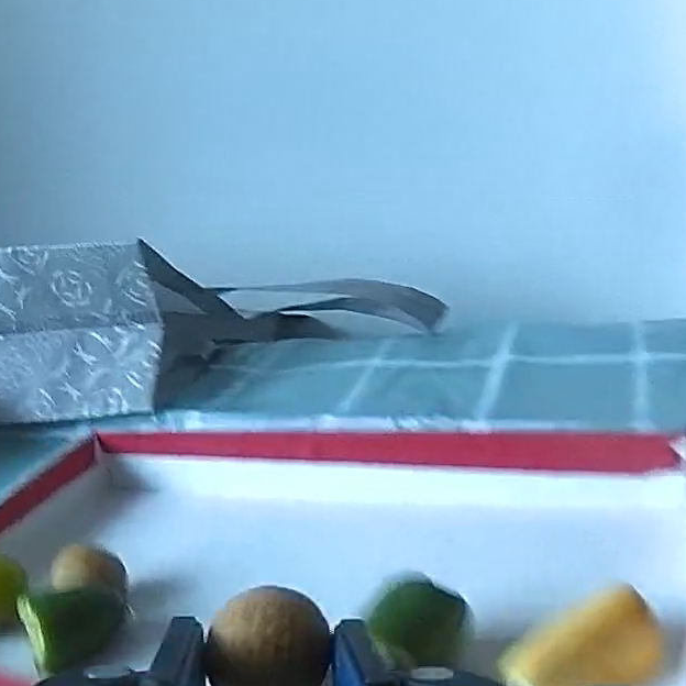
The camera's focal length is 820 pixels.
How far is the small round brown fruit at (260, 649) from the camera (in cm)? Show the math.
Actual size: about 2.0 cm
Edges: (211, 624), (322, 680)
Apparent size = sqrt((322 - 211)^2 + (680 - 624)^2) = 124 px
Depth = focal length * actual size / apparent size = 820 * 2.0 / 124 = 13.2 cm
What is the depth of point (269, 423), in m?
0.504
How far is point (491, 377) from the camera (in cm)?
50.3
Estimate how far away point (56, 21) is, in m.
0.774
